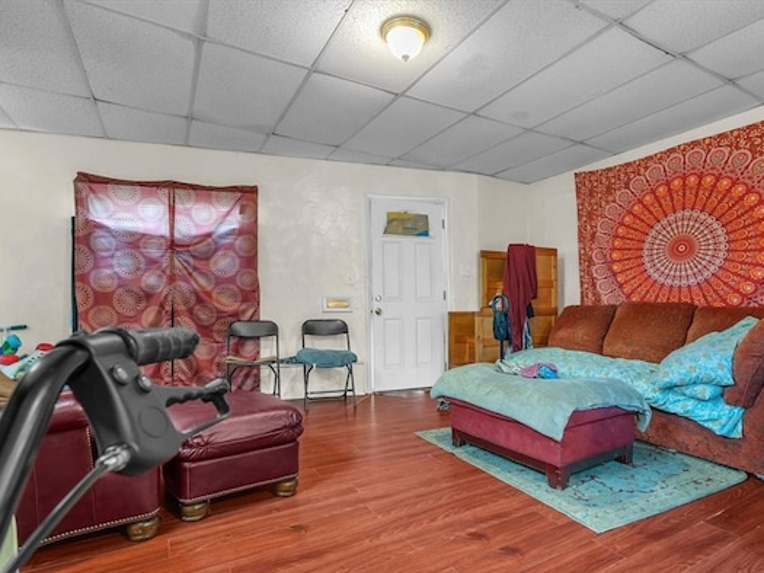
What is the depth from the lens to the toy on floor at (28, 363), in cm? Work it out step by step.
Edges: (2, 372), (52, 345)
Actual span across the view: about 38.2 cm
Apparent span = sqrt((52 - 2)^2 + (372 - 345)^2) = 57 px
Focal length: about 450 px
Distance from the camera = focal length * actual span / apparent span = 450 * 38.2 / 57 = 301.6 cm
